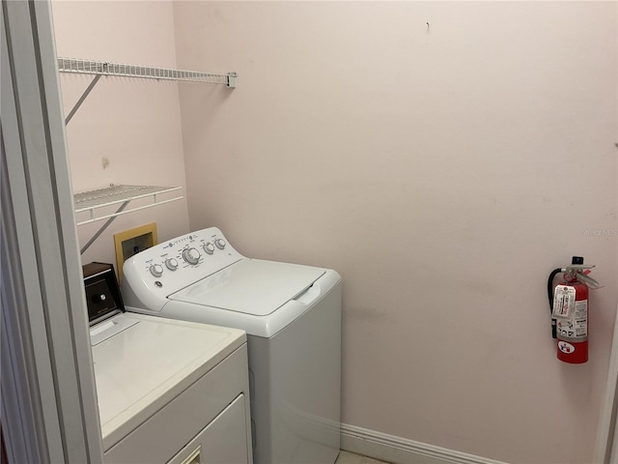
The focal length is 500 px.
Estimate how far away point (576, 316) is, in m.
1.68
